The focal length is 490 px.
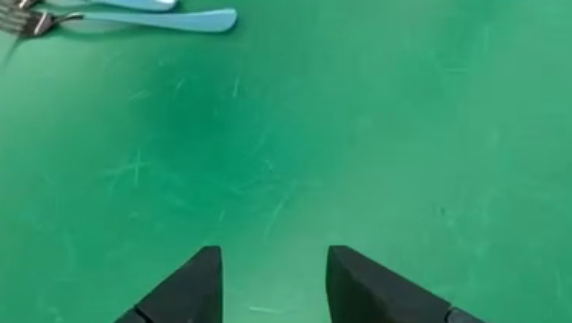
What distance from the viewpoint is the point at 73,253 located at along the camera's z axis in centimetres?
24.9

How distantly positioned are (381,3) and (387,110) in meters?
0.086

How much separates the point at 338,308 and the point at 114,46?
0.956 ft

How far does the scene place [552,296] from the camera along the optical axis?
0.215 meters

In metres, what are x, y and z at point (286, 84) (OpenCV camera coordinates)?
(-0.001, -0.045, 0.296)

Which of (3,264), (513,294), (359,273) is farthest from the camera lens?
(3,264)

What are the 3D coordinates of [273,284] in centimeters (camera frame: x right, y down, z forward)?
(-0.7, 5.7, 22.9)

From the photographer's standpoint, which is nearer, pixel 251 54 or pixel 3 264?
pixel 3 264

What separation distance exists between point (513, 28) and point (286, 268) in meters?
0.193

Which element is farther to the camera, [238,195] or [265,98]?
[265,98]

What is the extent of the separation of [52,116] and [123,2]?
0.105 m

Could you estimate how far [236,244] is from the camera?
242 millimetres

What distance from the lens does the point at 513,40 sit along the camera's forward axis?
0.295 m

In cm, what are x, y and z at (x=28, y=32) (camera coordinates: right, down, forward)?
(-19.4, -9.7, 35.3)

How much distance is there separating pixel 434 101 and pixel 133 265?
182 millimetres

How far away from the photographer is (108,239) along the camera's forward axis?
250 millimetres

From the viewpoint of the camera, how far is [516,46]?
29.2 cm

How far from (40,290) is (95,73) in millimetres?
150

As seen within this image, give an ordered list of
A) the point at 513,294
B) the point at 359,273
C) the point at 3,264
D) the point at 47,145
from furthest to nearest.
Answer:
1. the point at 47,145
2. the point at 3,264
3. the point at 513,294
4. the point at 359,273

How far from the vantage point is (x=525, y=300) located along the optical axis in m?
0.214

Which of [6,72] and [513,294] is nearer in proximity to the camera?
[513,294]

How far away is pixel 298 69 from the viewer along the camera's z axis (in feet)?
0.991

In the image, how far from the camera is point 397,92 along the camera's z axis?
0.930 ft
